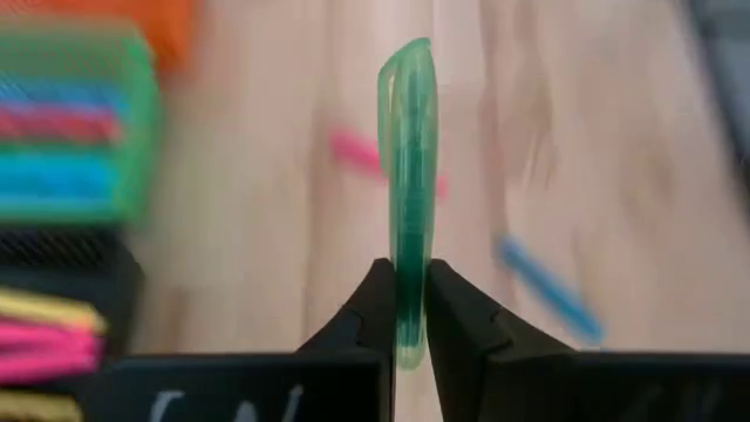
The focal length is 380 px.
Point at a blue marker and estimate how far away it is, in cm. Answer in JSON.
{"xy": [545, 283], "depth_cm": 25.4}
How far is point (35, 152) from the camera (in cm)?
23.7
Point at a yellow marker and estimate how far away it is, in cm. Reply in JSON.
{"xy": [29, 306], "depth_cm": 19.4}
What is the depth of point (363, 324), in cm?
6.7
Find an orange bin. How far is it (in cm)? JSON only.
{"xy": [162, 16], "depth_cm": 23.2}
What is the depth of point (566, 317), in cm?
24.9
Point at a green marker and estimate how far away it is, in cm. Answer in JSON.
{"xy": [407, 87], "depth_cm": 9.2}
